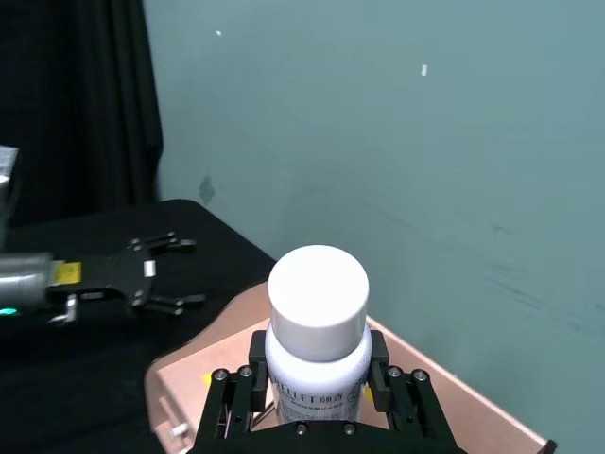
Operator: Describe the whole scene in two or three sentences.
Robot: In the foreground, a black gripper grasps a white, capped bottle over a pale pinkish container. To the left, a second robotic arm with a black gripper and a yellow patch extends over a black surface. A plain blue-green wall fills the background, with a dark curtain at the upper left.
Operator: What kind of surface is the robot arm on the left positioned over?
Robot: A black-covered table
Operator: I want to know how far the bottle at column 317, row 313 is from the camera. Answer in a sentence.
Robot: Seen from the camera, the bottle at column 317, row 313 lies at a depth of 11.9 cm.
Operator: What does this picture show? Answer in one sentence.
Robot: A black gripper holds a white bottle with a white cap above a light pinkish container, with another robot arm visible to the left.
